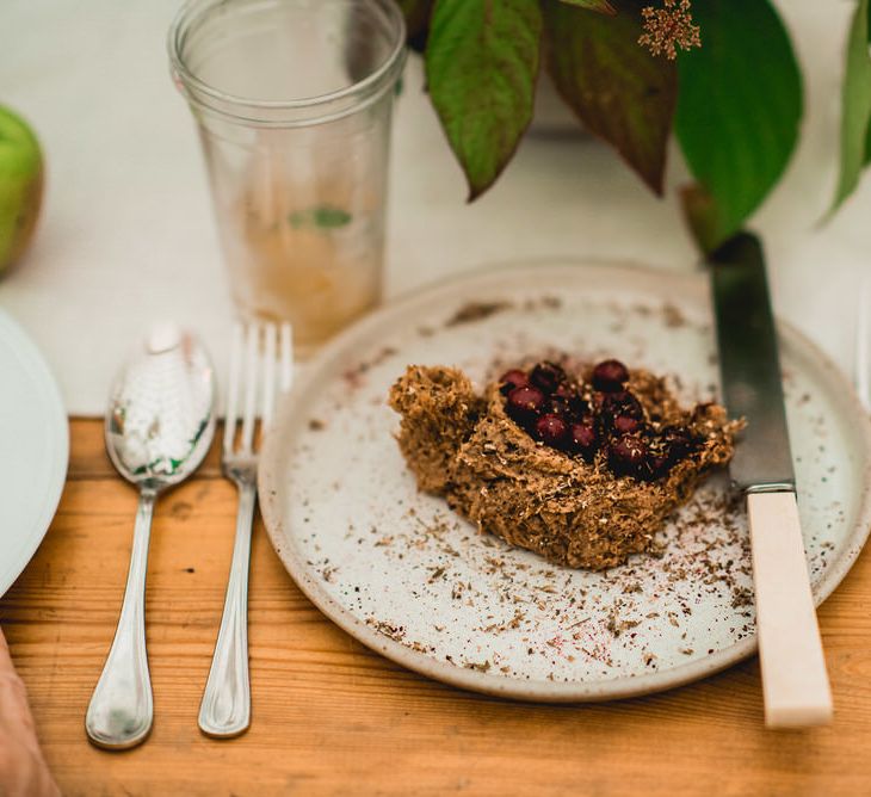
what depth is the brown cake slice near (560, 453) at
Round it. Answer: 55 cm
How wide is the butter knife, so I know how far to open the claw? Round it. Answer: 2 cm
Please compute the straight-line distance between the brown cake slice near (560, 453) and the ornate spoon handle near (128, 654). Round it. Answer: 17 cm
How far away does the silver fork sit from the point where this was shot? Round it. Answer: 60 cm
